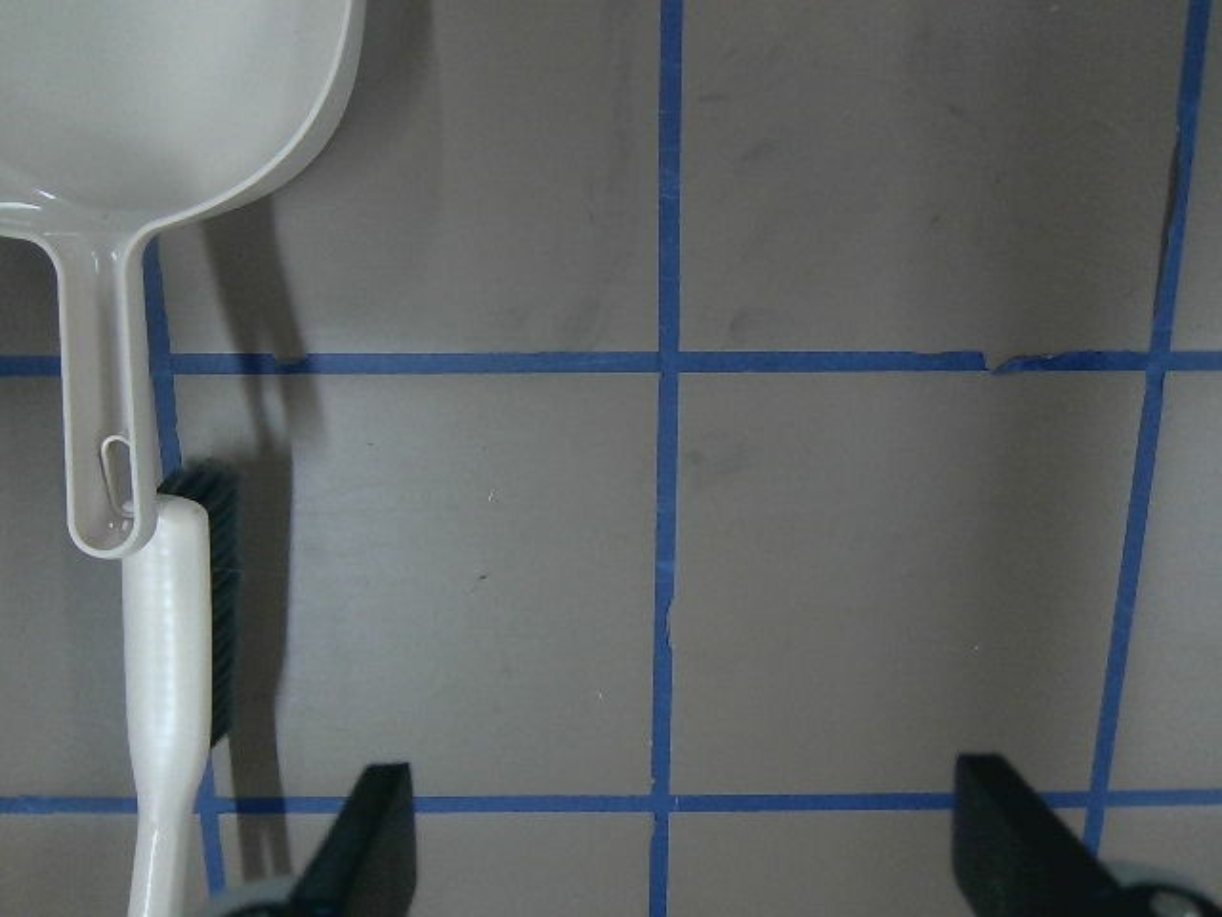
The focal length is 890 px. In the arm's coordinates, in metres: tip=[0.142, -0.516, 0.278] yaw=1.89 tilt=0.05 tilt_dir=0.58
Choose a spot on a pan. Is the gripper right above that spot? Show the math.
Pan: pixel (172, 96)
Spot straight below the gripper: (636, 492)
Gap right in the image ≈ -0.205 m
Gap up in the image ≈ 0.187 m
Image right, in the arm's axes = (cos(yaw), sin(yaw)) = (cos(1.89), sin(1.89)) = (-0.314, 0.949)
Image up, in the arm's axes = (-sin(yaw), cos(yaw)) = (-0.949, -0.314)
Move = gap right * image right + gap up * image up = -0.205 * (-0.314, 0.949) + 0.187 * (-0.949, -0.314) = (-0.113, -0.253) m
Goal = tip + move = (0.142, -0.516) + (-0.113, -0.253) = (0.029, -0.769) m
Length of the move = sqrt((-0.113)^2 + (-0.253)^2) = 0.277 m
Lined up (within 0.02 m)? 0.277 >= 0.02, so no
